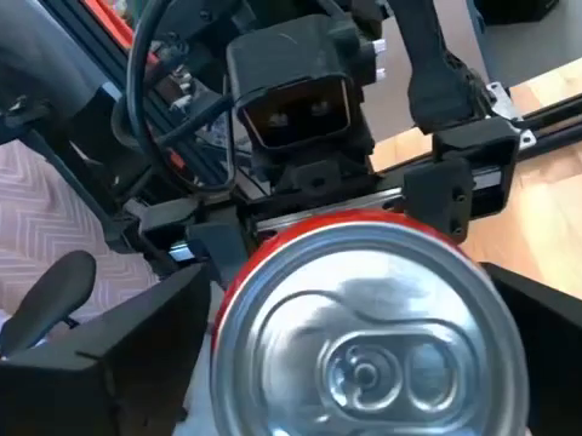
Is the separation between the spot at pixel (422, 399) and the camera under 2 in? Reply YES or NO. NO
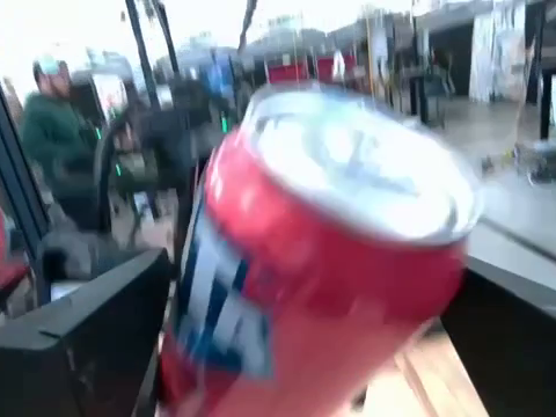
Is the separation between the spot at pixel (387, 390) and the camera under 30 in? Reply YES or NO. YES
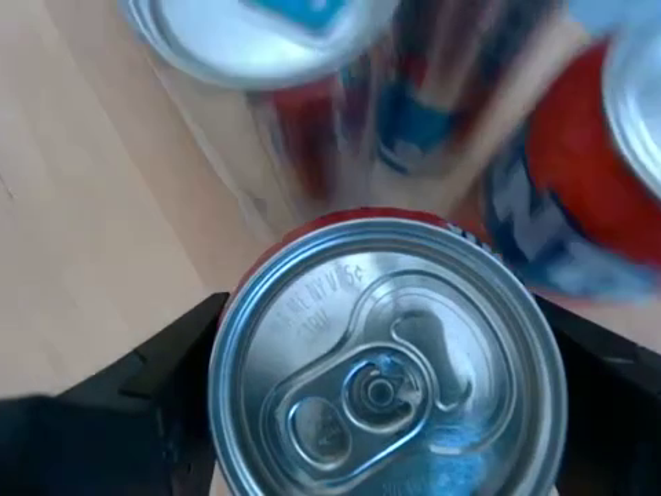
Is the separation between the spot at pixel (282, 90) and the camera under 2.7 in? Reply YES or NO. NO
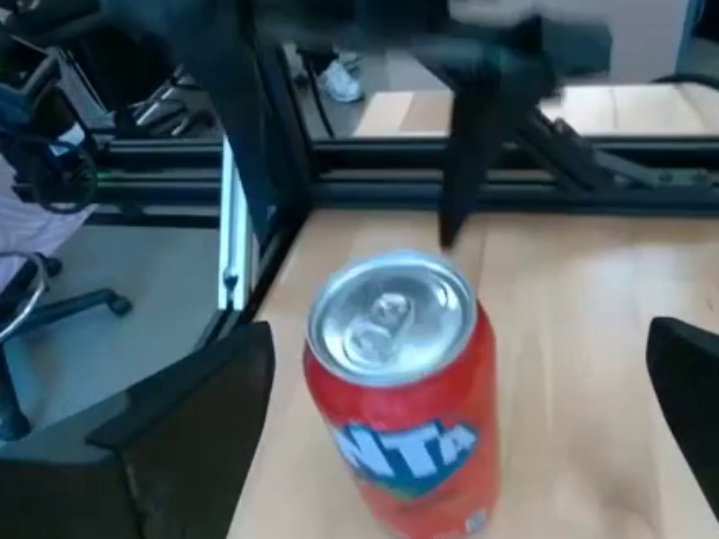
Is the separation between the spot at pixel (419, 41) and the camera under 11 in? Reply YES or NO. YES
